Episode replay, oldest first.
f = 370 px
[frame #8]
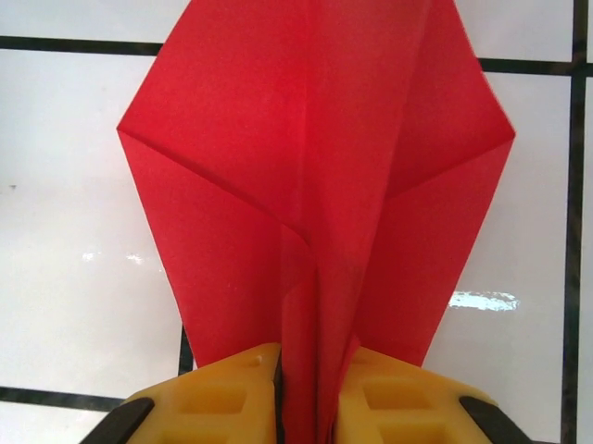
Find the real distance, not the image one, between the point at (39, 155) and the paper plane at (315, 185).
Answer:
8.0 cm.
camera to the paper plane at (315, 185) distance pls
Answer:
9.4 cm.
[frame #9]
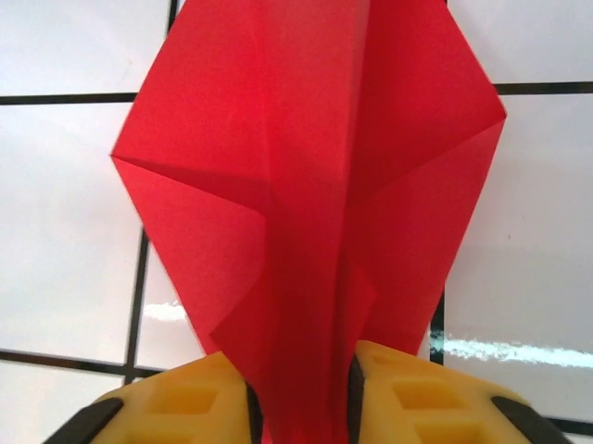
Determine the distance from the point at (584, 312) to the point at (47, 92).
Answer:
20.4 cm.
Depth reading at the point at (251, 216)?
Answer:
9.8 cm.
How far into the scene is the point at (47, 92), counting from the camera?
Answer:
14.7 cm.
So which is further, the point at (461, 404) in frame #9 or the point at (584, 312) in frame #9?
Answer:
The point at (584, 312) in frame #9.
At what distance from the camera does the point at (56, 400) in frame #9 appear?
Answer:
12.8 cm.
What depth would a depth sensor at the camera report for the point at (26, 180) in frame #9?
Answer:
14.3 cm.
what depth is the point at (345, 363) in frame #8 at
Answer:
7.5 cm.
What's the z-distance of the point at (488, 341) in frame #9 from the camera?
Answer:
10.7 cm.
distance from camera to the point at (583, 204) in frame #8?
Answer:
9.6 cm.
